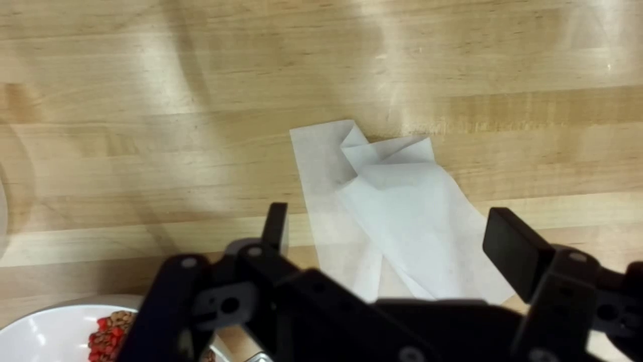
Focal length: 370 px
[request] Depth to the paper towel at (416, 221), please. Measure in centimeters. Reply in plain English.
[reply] The z-distance from the camera to the paper towel at (416, 221) is 28.0 cm.
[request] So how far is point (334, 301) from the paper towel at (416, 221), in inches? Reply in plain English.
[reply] In the real scene, point (334, 301) and the paper towel at (416, 221) are separated by 8.1 in, point to point.
